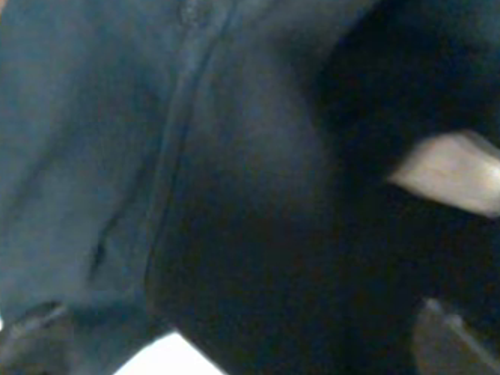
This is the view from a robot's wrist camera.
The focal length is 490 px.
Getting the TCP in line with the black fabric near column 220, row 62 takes 1 centimetre left and 3 centimetres up.
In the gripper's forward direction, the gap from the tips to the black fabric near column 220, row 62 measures 9 centimetres.
